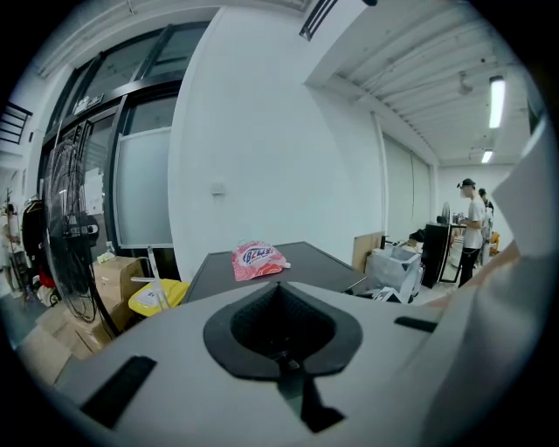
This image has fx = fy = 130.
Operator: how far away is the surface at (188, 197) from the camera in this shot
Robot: About 83.3 centimeters from the camera.
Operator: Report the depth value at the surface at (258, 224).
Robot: 101.0 centimeters, roughly.
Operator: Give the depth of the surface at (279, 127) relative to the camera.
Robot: It's about 95.2 centimeters away.
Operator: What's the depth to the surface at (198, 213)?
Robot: 87.0 centimeters.
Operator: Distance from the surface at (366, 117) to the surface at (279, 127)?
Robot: About 131.1 centimeters apart.
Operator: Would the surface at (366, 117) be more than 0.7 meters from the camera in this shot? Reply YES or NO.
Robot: YES
